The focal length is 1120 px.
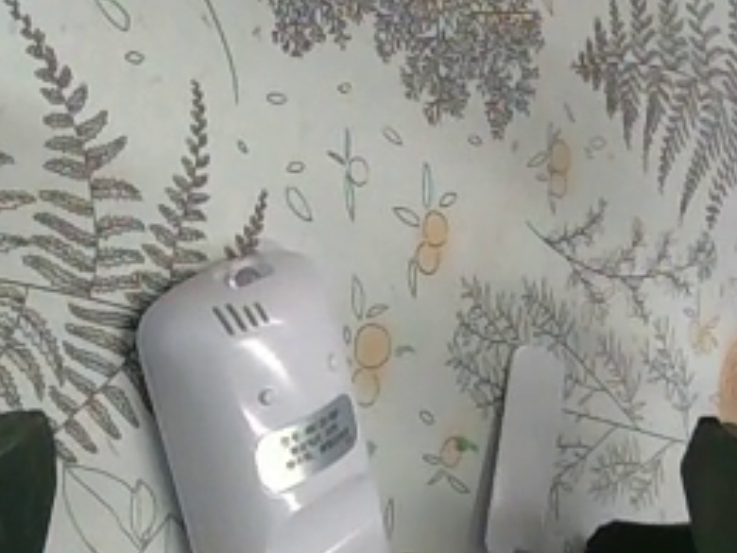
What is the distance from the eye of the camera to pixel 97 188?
0.208 m

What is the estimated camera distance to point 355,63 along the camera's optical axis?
25.9cm

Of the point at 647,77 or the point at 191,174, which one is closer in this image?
the point at 191,174

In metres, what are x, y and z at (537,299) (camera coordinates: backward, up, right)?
(-0.317, -0.007, 0.048)

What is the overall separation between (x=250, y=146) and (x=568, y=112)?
4.88 inches

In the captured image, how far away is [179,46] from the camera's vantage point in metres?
0.222

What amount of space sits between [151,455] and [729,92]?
0.276 meters

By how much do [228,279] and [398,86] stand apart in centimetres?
8.1

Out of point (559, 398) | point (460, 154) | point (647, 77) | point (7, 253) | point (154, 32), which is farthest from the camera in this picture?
point (647, 77)

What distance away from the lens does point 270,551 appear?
217 mm

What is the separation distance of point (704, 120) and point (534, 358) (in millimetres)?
130

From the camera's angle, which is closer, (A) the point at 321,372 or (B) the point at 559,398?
(A) the point at 321,372

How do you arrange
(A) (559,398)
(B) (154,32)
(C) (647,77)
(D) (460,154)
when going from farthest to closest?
(C) (647,77) > (A) (559,398) > (D) (460,154) > (B) (154,32)

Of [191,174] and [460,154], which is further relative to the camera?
[460,154]

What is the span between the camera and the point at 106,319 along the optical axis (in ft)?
0.691

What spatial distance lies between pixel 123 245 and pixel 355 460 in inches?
2.56

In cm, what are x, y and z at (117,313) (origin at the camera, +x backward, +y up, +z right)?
(-21.2, -0.7, -4.8)

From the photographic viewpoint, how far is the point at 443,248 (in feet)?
0.934

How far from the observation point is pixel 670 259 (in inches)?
14.81

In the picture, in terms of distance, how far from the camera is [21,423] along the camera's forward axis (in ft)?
0.470

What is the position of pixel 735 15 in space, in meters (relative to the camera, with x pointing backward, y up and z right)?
(-0.408, 0.095, 0.135)

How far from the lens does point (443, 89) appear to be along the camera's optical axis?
28.3cm
